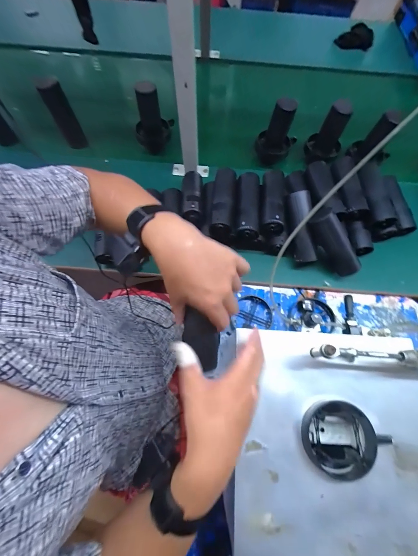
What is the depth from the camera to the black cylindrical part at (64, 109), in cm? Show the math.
Opposite edges: (44, 78), (83, 148)
Actual size parallel to the image plane: about 21.7 cm
Apparent size = sqrt((83 - 44)^2 + (148 - 78)^2) = 80 px
Focal length: about 250 px
Distance from the camera = focal length * actual size / apparent size = 250 * 21.7 / 80 = 67.8 cm
